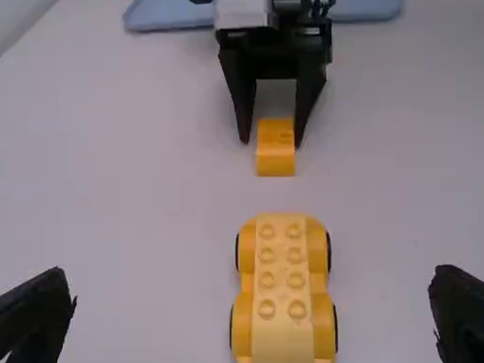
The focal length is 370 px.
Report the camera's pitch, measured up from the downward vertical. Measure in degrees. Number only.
40
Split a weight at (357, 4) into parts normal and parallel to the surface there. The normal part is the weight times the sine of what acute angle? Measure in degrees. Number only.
88
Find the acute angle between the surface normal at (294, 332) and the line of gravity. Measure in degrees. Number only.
41
